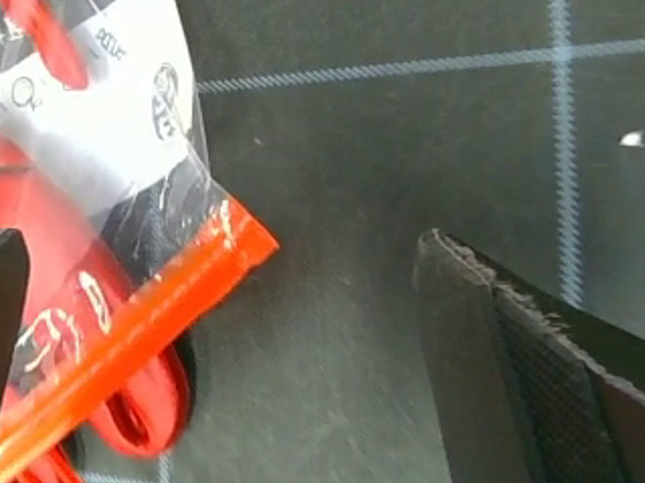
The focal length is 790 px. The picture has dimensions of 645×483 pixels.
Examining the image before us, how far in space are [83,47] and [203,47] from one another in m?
0.034

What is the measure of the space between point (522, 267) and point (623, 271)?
0.066 feet

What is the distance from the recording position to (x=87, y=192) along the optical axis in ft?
0.682

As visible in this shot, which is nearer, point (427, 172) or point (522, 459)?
point (522, 459)

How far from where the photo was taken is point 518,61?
17.8cm

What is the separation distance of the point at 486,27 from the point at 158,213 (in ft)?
0.315

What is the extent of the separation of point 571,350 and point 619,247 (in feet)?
0.287

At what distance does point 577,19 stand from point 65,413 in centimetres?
13.8

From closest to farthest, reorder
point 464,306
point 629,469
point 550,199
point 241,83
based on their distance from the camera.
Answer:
1. point 629,469
2. point 464,306
3. point 550,199
4. point 241,83

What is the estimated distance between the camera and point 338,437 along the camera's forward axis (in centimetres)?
19.9

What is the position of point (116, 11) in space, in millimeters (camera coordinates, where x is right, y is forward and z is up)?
(-56, 206, 63)

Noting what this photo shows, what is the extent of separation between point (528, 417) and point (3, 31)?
0.564 ft

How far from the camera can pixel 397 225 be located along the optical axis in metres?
0.190

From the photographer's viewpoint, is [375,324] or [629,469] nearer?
[629,469]

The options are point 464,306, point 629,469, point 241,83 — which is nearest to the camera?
point 629,469

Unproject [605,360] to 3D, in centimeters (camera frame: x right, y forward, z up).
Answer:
(3.1, 9.2, -1.3)

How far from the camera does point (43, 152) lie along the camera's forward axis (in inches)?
8.14

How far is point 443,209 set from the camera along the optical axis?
0.611ft

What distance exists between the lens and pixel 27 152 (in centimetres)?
20.6

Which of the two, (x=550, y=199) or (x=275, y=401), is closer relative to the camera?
(x=550, y=199)

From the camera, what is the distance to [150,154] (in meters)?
0.210

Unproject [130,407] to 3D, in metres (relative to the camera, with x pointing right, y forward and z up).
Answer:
(-0.051, 0.208, -0.043)

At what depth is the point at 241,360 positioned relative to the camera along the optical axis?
20.6cm
